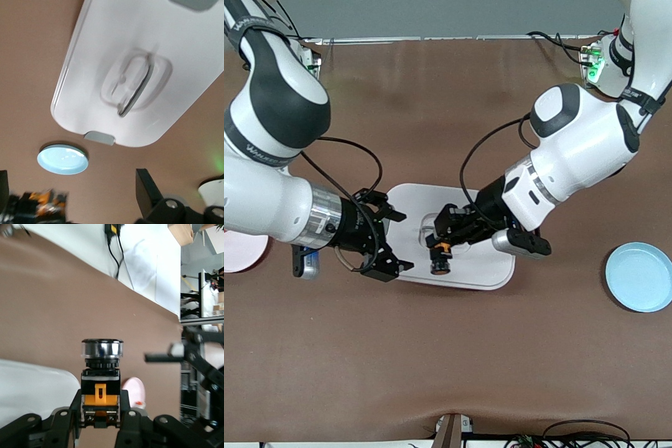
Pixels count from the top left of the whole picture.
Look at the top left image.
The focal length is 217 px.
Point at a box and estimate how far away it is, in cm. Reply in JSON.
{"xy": [173, 32], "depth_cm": 29.4}
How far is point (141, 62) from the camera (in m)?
0.331
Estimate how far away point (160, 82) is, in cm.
35.3
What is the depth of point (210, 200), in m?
0.827
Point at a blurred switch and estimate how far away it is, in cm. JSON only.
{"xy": [43, 203], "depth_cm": 23.8}
